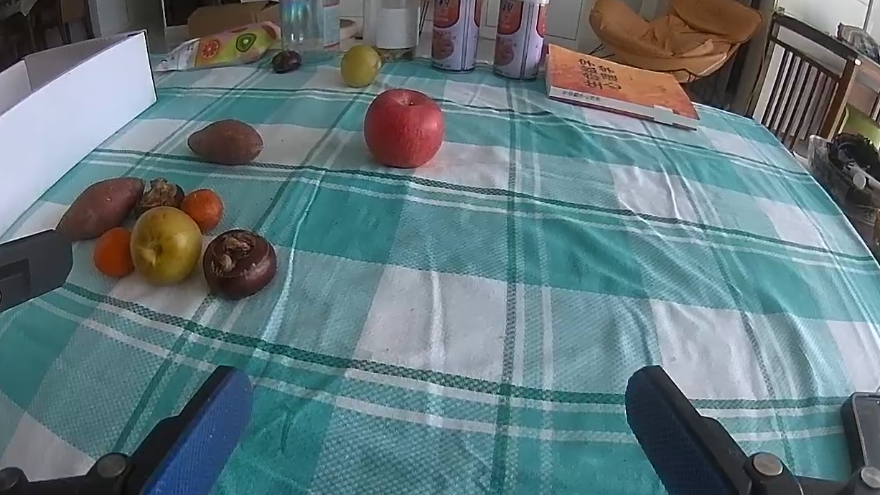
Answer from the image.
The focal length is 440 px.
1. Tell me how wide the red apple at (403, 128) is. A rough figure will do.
~6 centimeters
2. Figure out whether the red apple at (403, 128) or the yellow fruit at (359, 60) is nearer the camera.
the red apple
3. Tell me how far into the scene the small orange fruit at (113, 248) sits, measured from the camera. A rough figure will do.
~23 centimeters
